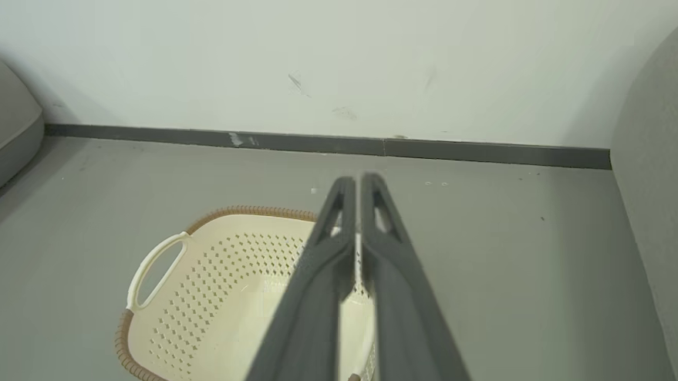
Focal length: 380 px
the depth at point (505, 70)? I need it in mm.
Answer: 559mm
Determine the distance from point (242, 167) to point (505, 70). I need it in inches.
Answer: 21.2in
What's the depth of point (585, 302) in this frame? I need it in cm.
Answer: 50.8cm
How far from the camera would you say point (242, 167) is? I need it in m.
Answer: 0.814m
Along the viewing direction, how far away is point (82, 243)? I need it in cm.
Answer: 73.9cm
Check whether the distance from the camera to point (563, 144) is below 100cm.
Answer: Yes
